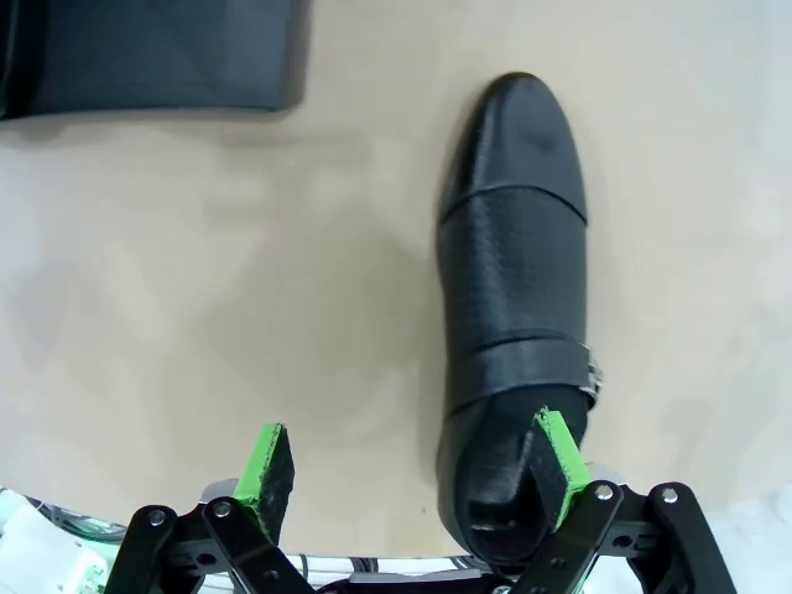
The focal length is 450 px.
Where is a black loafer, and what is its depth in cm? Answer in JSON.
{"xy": [512, 213], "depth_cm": 20.7}
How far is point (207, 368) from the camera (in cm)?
25.4
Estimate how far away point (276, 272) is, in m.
0.246
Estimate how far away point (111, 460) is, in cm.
26.3
